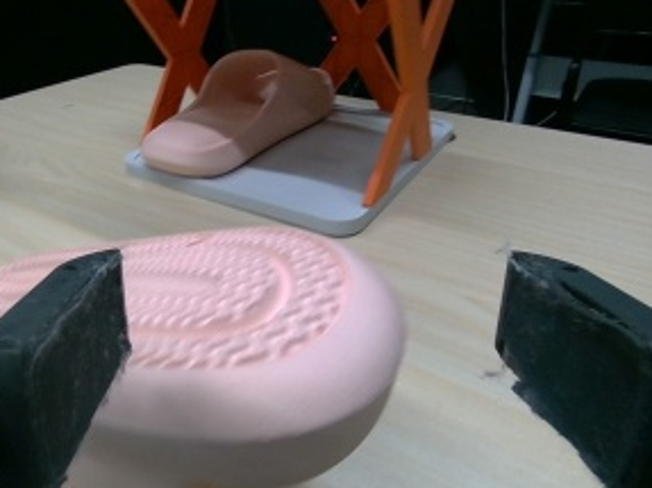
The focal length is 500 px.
[request] Which sits in front relative to the camera, point (x=307, y=80) or point (x=569, y=414)?
[reply] point (x=569, y=414)
[request] How far apart are point (x=53, y=382) and point (x=298, y=212) in real space, point to point?
[reply] 30.6 centimetres
[request] What is the distance between the camera and point (x=298, y=212)?
[reply] 36.6 centimetres
[request] So how far away from us is point (x=398, y=464) in this picture?
[reply] 21.1 centimetres
[request] Ranking point (x=480, y=73) and point (x=623, y=366) by distance from the camera, which comes out farther?
[reply] point (x=480, y=73)
